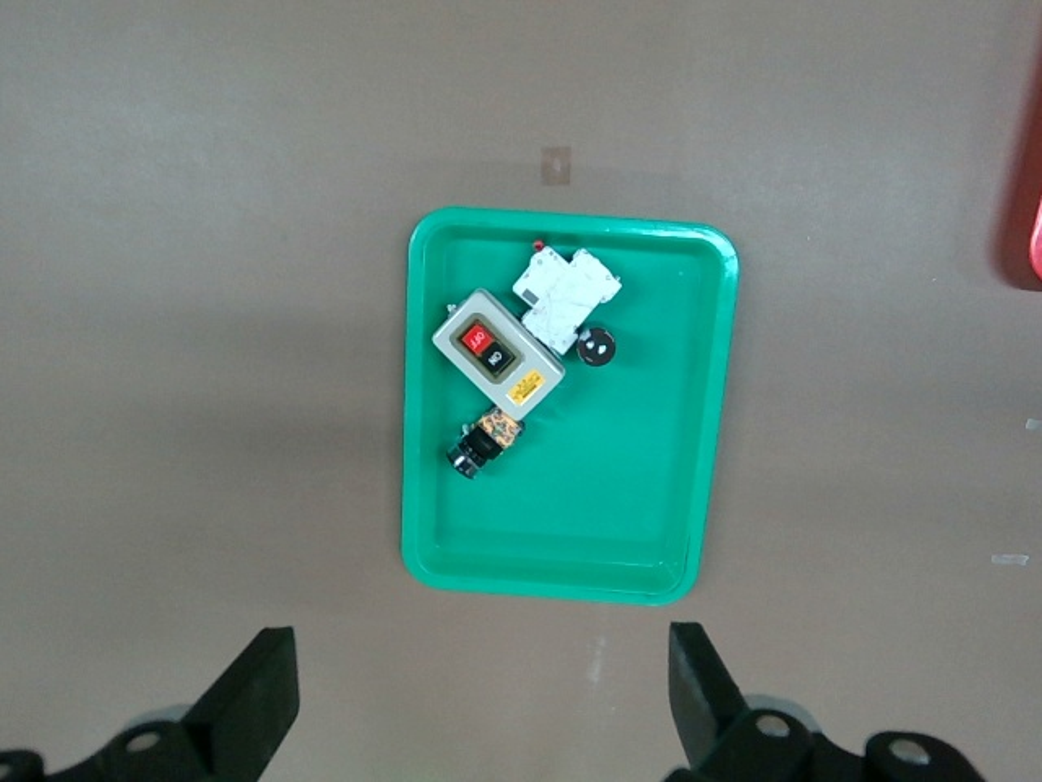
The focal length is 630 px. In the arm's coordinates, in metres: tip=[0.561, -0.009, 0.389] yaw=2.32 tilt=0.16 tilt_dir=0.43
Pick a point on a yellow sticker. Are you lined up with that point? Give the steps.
Yellow sticker: at (529, 383)
Where the gripper would land: (535, 373)
Error right in the picture ≈ -0.004 m
Error up in the picture ≈ -0.007 m
Picture right, in the arm's axes = (cos(yaw), sin(yaw)) = (cos(2.32), sin(2.32)) = (-0.681, 0.732)
Picture up, in the arm's axes = (-sin(yaw), cos(yaw)) = (-0.732, -0.681)
Move = error right × picture right + error up × picture up = -0.004 × (-0.681, 0.732) + (-0.007) × (-0.732, -0.681) = (0.008, 0.002) m
Goal = tip + move = (0.561, -0.009) + (0.008, 0.002) = (0.569, -0.007) m
Length of the move = √(0.008² + 0.002²) = 0.008 m
Lined up (within 0.02 m)? 0.008 < 0.02, so yes
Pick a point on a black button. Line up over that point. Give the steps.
Black button: at (497, 357)
Where the gripper would land: (535, 373)
Error right in the picture ≈ -0.029 m
Error up in the picture ≈ 0.015 m
Picture right, in the arm's axes = (cos(yaw), sin(yaw)) = (cos(2.32), sin(2.32)) = (-0.681, 0.732)
Picture up, in the arm's axes = (-sin(yaw), cos(yaw)) = (-0.732, -0.681)
Move = error right × picture right + error up × picture up = -0.029 × (-0.681, 0.732) + 0.015 × (-0.732, -0.681) = (0.009, -0.031) m
Goal = tip + move = (0.561, -0.009) + (0.009, -0.031) = (0.570, -0.040) m
Length of the move = √(0.009² + (-0.031)²) = 0.032 m
Lined up already (within 0.02 m)? 0.032 ≥ 0.02, so no
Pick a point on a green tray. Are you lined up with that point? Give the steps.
Green tray: at (588, 512)
Where the gripper would land: (535, 373)
Error right in the picture ≈ 0.045 m
Error up in the picture ≈ -0.138 m
Picture right, in the arm's axes = (cos(yaw), sin(yaw)) = (cos(2.32), sin(2.32)) = (-0.681, 0.732)
Picture up, in the arm's axes = (-sin(yaw), cos(yaw)) = (-0.732, -0.681)
Move = error right × picture right + error up × picture up = 0.045 × (-0.681, 0.732) + (-0.138) × (-0.732, -0.681) = (0.070, 0.127) m
Goal = tip + move = (0.561, -0.009) + (0.070, 0.127) = (0.631, 0.118) m
Length of the move = √(0.070² + 0.127²) = 0.145 m
Lined up (within 0.02 m)? 0.145 ≥ 0.02, so no
